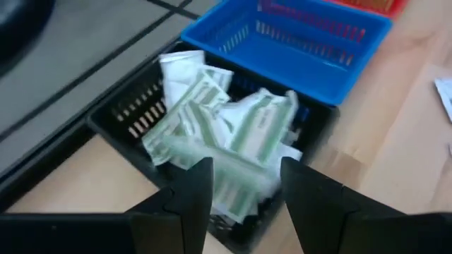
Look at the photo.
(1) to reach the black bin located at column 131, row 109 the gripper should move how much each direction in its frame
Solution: 9.5 cm to the left, 0.3 cm up, 9.6 cm forward
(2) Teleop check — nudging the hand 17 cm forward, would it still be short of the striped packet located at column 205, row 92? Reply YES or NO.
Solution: NO
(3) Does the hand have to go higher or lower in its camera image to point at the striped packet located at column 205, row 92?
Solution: up
